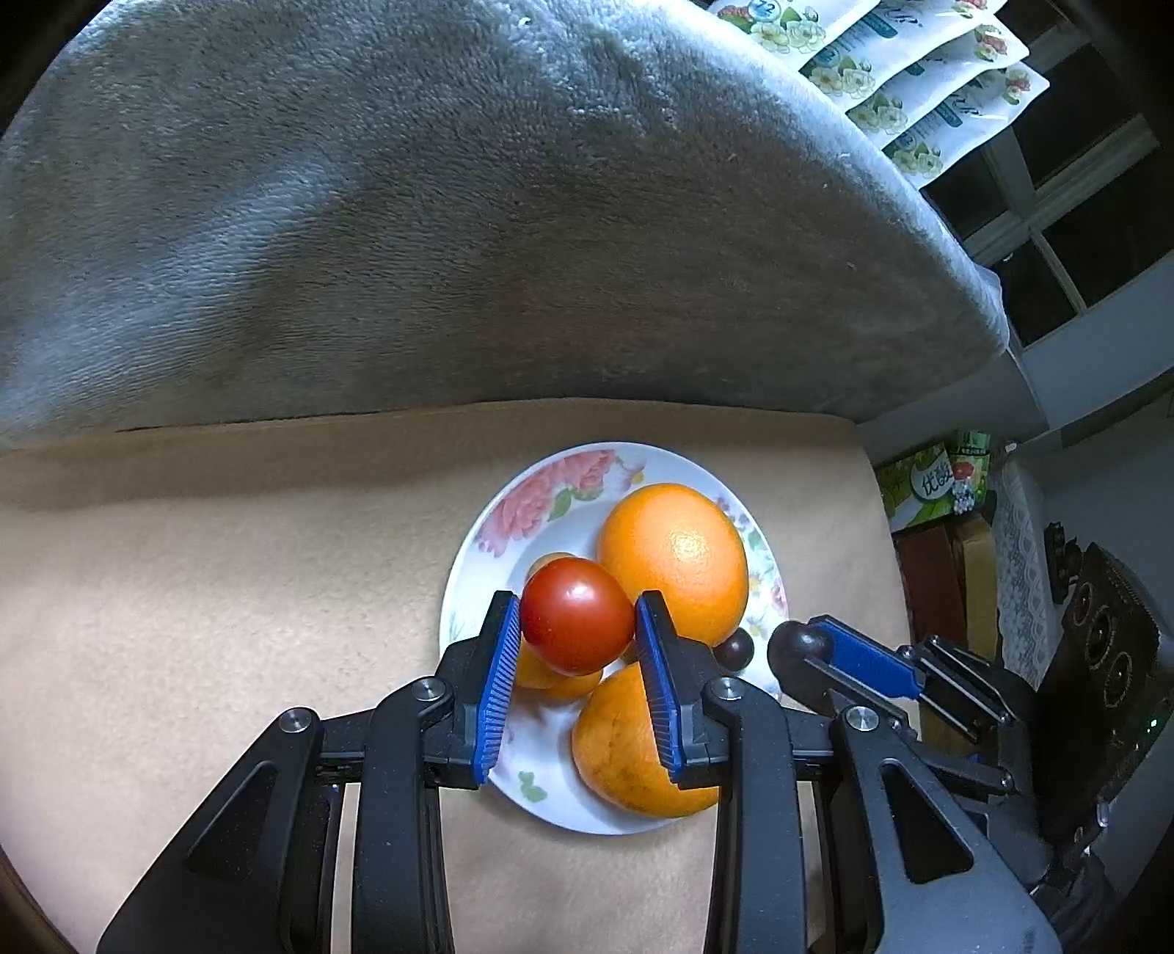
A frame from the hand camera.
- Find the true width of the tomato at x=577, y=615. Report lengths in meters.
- About 0.030 m
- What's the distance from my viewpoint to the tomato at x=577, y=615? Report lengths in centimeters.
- About 11.0 cm
